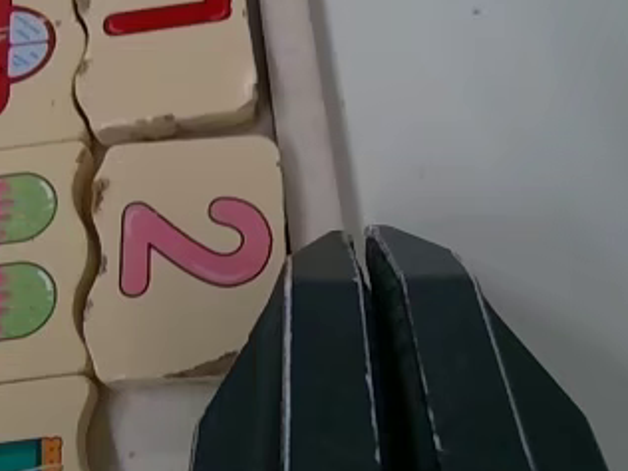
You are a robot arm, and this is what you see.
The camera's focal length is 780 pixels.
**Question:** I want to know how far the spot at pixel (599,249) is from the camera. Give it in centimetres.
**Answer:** 11.2 centimetres.

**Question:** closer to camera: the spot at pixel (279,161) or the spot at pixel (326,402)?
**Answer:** The spot at pixel (326,402).

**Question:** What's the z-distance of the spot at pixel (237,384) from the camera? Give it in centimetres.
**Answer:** 7.3 centimetres.

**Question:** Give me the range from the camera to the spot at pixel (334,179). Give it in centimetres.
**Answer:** 11.3 centimetres.

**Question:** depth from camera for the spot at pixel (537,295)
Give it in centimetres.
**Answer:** 10.9 centimetres.

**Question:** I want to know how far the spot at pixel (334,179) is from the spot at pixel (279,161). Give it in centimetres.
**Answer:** 0.9 centimetres.

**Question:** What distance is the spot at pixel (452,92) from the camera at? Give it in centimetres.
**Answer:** 12.1 centimetres.

